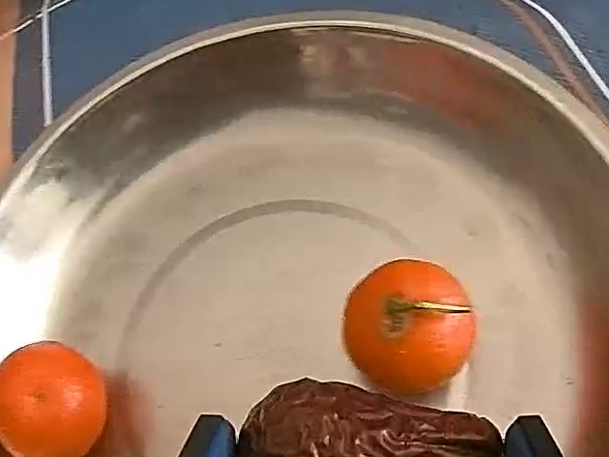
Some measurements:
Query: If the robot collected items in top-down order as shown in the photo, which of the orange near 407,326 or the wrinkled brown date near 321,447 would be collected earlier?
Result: The orange.
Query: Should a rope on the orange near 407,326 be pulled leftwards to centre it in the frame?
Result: Yes.
